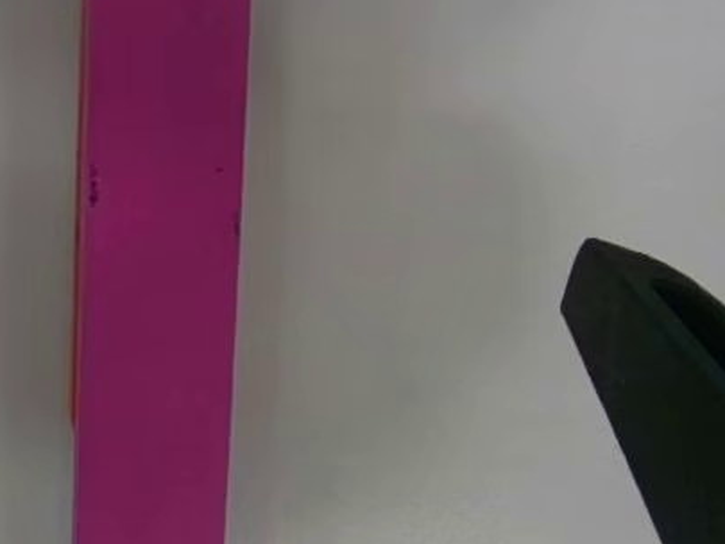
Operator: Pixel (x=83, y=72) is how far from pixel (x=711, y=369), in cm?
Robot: 8.0cm
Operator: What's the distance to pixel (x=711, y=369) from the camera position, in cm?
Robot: 10.7cm
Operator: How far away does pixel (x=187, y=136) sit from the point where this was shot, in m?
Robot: 0.140m
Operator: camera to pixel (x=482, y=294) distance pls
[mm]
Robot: 171mm
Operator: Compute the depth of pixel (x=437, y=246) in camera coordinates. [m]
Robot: 0.169m
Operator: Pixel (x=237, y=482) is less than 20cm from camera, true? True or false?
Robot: true
